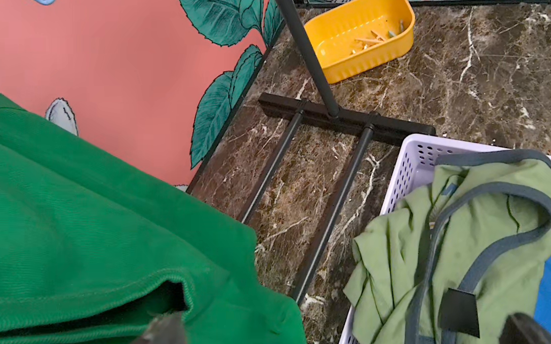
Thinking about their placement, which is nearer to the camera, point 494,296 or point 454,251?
point 494,296

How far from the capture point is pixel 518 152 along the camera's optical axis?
0.39 m

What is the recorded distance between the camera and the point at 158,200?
493 mm

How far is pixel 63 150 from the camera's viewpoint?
0.40 meters

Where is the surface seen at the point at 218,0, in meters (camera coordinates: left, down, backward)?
(0.125, -0.367, -0.776)

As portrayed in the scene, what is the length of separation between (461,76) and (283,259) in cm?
45.5

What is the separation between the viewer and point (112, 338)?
0.23 metres

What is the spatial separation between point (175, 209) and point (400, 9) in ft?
1.91

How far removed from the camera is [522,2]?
0.59 meters

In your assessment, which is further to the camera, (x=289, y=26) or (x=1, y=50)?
(x=1, y=50)

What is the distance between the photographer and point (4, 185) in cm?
27.6

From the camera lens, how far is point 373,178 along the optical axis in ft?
1.90

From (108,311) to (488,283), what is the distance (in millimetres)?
342

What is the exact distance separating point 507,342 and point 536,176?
1.171 ft

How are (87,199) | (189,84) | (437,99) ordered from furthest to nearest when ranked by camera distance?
(189,84)
(437,99)
(87,199)

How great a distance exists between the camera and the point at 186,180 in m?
0.81

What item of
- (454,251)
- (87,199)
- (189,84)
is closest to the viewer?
(87,199)

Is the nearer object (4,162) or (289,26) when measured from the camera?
(4,162)

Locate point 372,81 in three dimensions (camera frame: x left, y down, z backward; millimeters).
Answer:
(-205, -179, -677)

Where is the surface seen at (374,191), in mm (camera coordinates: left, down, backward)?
(-172, 31, -569)

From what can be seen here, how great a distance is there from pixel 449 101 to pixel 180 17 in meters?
0.56

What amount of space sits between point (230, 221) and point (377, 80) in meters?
0.39

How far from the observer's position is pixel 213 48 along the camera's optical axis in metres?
0.79
